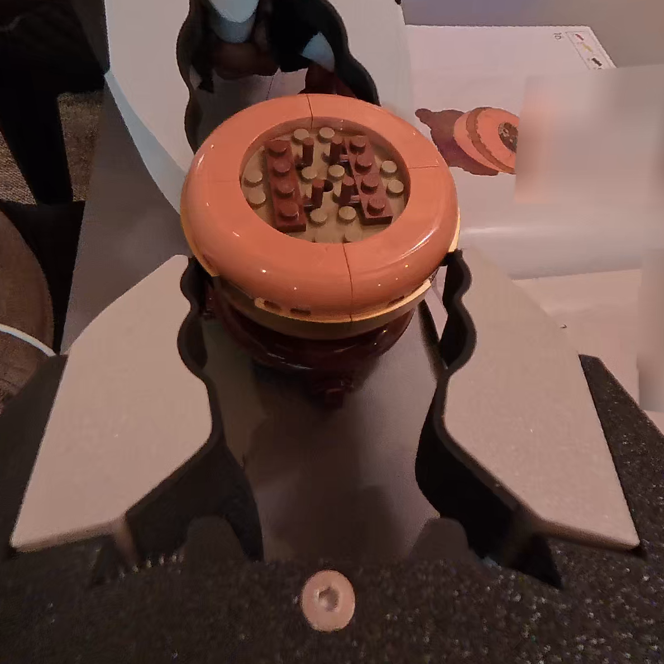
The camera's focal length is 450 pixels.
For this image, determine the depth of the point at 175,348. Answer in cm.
The camera is 8.9 cm from the point at 175,348.
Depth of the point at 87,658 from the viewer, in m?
That's 0.048 m.
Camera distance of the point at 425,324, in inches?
Its depth is about 7.5 in.
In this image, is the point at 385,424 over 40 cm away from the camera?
No.
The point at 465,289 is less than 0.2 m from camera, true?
Yes.
